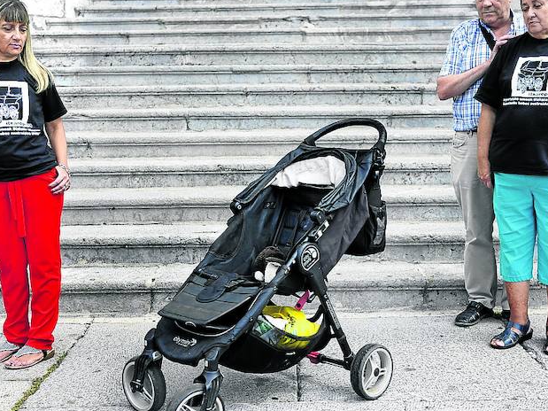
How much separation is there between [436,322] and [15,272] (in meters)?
2.40

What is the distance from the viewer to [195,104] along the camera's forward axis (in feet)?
23.0

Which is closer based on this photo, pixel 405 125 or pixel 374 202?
pixel 374 202

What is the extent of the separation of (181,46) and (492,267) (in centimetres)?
419

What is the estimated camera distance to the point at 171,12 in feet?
30.1

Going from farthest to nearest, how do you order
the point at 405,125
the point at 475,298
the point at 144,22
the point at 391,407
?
the point at 144,22 > the point at 405,125 > the point at 475,298 > the point at 391,407

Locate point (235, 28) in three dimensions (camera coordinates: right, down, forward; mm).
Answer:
(-403, -1873, 8365)

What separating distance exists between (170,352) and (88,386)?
2.57 ft

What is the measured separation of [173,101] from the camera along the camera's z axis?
701 centimetres

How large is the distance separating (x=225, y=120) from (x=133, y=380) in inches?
141

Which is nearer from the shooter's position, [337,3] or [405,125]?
[405,125]

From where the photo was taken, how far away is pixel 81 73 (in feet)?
24.1

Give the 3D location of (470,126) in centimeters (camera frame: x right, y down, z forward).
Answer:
(112, -45, 446)

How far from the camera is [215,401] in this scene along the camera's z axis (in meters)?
3.15

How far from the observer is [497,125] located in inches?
161

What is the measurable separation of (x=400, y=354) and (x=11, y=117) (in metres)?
2.32

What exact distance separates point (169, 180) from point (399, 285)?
2.07 meters

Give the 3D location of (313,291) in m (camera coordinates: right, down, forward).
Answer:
(0.18, 0.39, 3.53)

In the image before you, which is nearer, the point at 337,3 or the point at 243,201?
the point at 243,201

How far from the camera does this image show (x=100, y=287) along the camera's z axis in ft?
16.1

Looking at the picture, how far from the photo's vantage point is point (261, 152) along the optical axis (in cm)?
635

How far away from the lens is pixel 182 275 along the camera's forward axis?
16.6 ft

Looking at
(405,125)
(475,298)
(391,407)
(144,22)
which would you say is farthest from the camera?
(144,22)
